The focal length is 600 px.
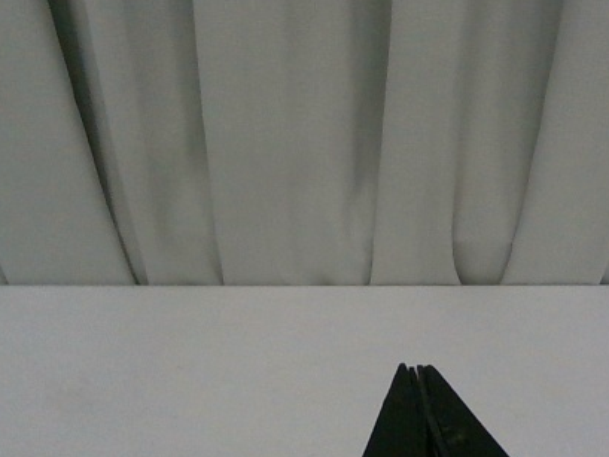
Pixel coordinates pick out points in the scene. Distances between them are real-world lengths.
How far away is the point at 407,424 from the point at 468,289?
0.517 m

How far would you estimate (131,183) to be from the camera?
0.520 meters

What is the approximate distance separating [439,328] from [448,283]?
0.216 ft

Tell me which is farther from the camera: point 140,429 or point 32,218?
point 32,218

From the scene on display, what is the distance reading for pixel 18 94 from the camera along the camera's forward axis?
0.478 meters

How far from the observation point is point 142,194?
527 millimetres

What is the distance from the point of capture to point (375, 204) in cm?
51.7

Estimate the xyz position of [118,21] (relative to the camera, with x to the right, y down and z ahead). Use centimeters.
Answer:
(-13.3, -14.8, 43.7)

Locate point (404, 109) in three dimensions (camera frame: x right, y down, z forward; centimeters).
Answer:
(7.7, -9.1, 45.3)

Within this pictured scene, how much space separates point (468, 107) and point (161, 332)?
1.077 feet

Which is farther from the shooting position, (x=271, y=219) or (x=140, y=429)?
(x=271, y=219)

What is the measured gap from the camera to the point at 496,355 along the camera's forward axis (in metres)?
0.492

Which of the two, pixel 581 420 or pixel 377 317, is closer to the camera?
pixel 581 420

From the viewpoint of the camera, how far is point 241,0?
1.376ft

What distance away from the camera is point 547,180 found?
1.594ft

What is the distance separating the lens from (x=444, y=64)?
1.412 ft

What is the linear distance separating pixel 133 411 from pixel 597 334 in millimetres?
398

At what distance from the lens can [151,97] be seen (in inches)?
18.90

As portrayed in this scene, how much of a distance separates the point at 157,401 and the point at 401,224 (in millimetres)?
252

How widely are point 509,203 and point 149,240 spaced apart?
33.0 cm

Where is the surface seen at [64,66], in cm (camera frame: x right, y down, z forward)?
(-18.6, -12.7, 47.7)
